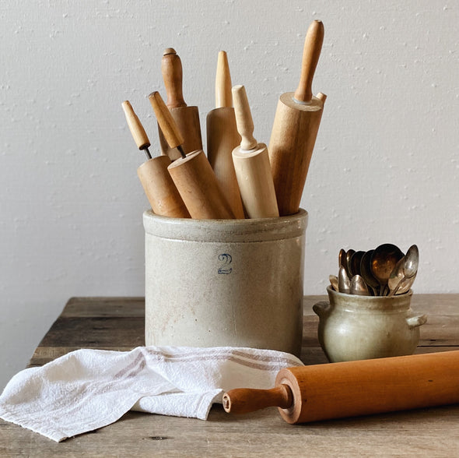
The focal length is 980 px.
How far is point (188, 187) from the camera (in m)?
1.416
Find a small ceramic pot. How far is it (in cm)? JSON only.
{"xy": [225, 281], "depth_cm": 142.8}
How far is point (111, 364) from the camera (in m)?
1.423
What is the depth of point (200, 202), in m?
1.431
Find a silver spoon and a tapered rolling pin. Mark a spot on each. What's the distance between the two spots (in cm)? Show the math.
Silver spoon: at (384, 263), depth ≈ 148.1 cm
Tapered rolling pin: at (296, 128), depth ≈ 144.1 cm
Offset in the image plane ≈ 24.3 cm
Depth offset = 148.1 − 144.1 = 4.0 cm
Total distance = √(offset in the image plane² + depth offset²) = √(24.3² + 4.0²) = 24.6 cm
